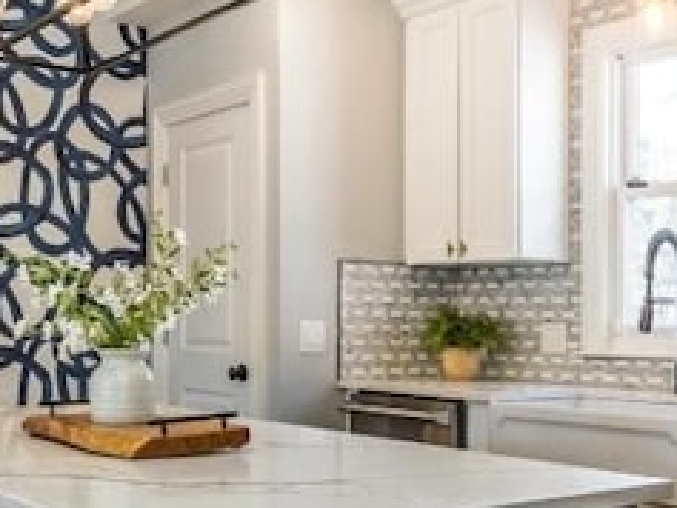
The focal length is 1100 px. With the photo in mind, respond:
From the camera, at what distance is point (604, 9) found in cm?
428

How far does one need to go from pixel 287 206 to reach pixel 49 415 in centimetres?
175

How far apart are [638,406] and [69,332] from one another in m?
1.87

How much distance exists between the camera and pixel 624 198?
421 centimetres

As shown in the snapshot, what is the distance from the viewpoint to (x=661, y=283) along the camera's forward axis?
4038 millimetres

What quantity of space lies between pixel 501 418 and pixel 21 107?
8.58 ft

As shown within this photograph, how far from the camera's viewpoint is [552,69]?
170 inches

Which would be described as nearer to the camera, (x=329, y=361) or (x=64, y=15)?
(x=64, y=15)

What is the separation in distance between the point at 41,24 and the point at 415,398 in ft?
6.61

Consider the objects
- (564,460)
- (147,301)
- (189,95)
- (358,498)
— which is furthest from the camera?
(189,95)

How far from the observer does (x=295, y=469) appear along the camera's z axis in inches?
81.6

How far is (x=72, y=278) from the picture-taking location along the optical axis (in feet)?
8.12

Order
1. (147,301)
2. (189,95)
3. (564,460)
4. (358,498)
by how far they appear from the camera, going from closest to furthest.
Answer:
1. (358,498)
2. (147,301)
3. (564,460)
4. (189,95)

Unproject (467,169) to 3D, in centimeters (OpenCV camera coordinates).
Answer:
(51, -33, 438)

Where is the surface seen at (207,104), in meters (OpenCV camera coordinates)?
(-0.58, -0.66, 4.88)

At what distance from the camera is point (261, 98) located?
4527 millimetres

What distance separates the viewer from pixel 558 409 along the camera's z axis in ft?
11.9

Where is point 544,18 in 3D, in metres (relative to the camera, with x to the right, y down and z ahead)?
(0.78, -0.90, 4.28)

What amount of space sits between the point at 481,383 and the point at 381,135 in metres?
1.15

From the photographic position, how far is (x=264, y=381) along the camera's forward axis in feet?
14.5

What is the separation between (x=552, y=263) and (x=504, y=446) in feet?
3.06

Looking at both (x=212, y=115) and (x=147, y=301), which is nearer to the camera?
(x=147, y=301)

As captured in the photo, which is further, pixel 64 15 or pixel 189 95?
pixel 189 95
